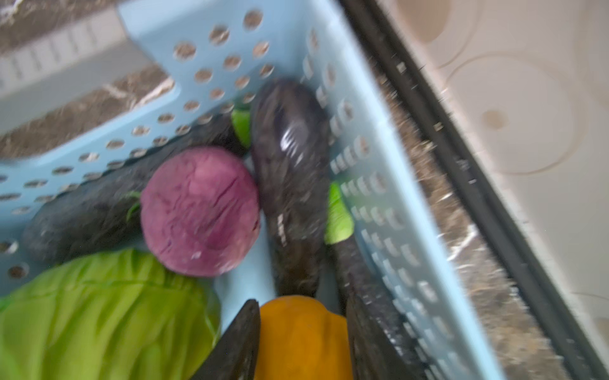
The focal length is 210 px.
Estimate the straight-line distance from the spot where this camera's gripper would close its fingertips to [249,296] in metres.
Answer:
0.06

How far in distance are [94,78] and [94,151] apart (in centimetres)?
5.1

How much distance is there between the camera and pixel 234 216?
94 millimetres

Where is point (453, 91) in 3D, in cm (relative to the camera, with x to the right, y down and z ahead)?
(14.1, -8.6, 20.1)

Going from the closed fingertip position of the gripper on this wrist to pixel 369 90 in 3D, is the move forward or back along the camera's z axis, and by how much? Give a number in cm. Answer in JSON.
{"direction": "back", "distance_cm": 2.3}

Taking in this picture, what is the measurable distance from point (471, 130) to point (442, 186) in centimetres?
9.2

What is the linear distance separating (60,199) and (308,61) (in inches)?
6.04

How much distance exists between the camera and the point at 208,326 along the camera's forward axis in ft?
0.34

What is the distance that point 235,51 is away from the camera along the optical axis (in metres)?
0.09

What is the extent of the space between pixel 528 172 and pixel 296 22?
222 millimetres

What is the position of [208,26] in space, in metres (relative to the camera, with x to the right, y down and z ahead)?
(-0.036, -0.056, 0.079)

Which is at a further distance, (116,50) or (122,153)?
(122,153)

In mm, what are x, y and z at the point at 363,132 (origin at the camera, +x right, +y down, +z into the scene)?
(22, -19, 80)

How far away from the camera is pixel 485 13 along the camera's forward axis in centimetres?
14.8

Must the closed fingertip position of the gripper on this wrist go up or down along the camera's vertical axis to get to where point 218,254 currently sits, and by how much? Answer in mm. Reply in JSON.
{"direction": "up", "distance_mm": 23}

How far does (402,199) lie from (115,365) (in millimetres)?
112

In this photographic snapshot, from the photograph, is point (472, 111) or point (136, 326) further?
point (472, 111)

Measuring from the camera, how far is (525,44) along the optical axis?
139 mm

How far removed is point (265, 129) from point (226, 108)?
50 millimetres

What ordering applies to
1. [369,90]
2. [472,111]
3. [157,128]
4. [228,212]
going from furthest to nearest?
[472,111]
[157,128]
[228,212]
[369,90]

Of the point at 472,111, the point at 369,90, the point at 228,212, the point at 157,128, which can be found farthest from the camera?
the point at 472,111

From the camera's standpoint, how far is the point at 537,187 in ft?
0.60

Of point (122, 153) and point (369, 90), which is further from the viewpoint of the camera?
point (122, 153)

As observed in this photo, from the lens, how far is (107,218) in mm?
119

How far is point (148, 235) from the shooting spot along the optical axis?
3.63 inches

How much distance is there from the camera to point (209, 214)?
3.48 inches

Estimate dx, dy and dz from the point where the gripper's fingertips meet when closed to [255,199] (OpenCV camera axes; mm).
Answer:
(-23, -45, 9)
